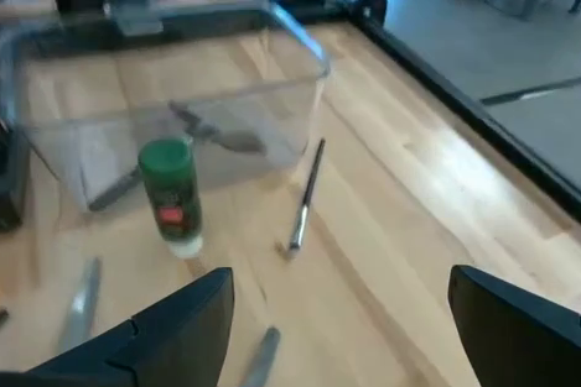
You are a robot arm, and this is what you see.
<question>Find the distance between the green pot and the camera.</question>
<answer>Approximately 0.26m.</answer>
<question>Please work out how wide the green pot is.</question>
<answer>Approximately 0.03m.</answer>
